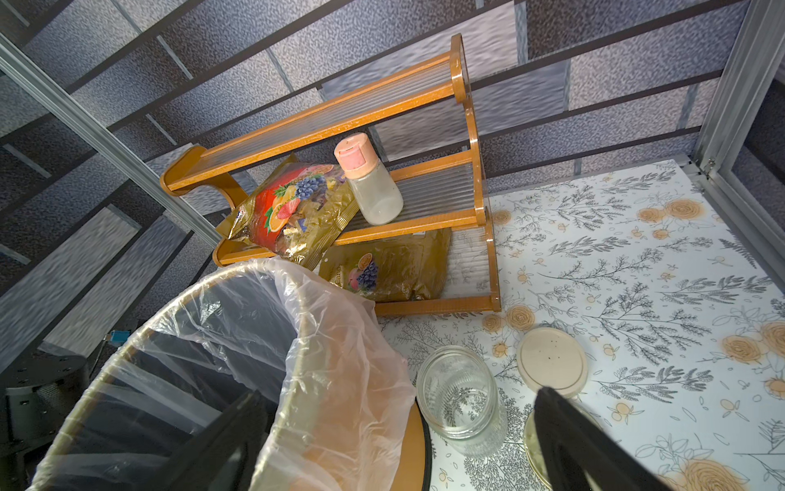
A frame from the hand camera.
Which direction, left or right, aligns the end effector with the pink-capped bottle seen at [377, 195]? -> Left.
Along the gripper's pointing direction, how far is the fingertip plane from the cream lid seen at [552, 356]? Use centimeters. -> 19.2 cm.
Ignoring left-right and up-down, how far ahead of the fingers along the approach axis is the pink-capped bottle seen at [377, 195]? Use centimeters. -> 30.8 cm.
The cream lid seen at [552, 356] sits on which side of the fingers, left or right? -> Right.
